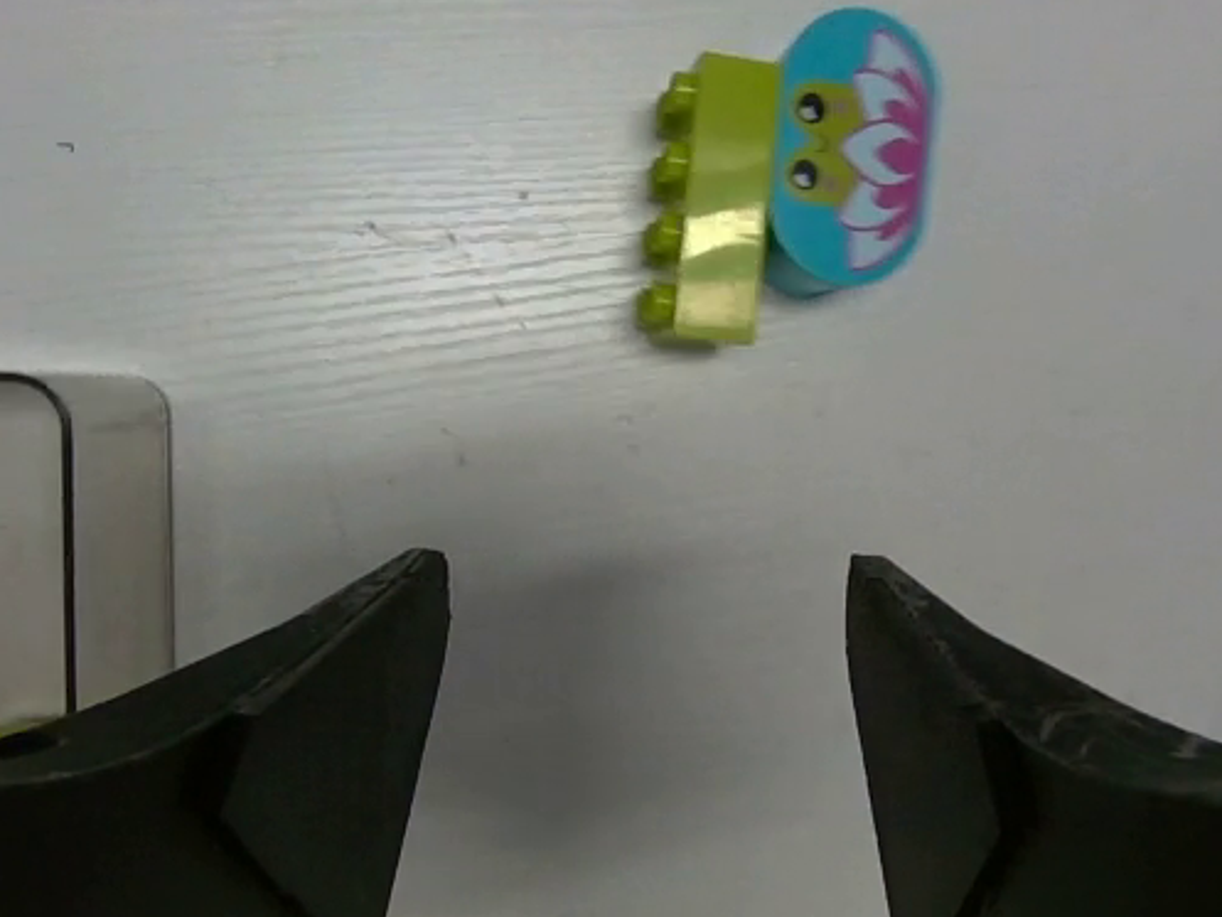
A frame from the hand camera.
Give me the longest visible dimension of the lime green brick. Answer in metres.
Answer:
about 0.062 m
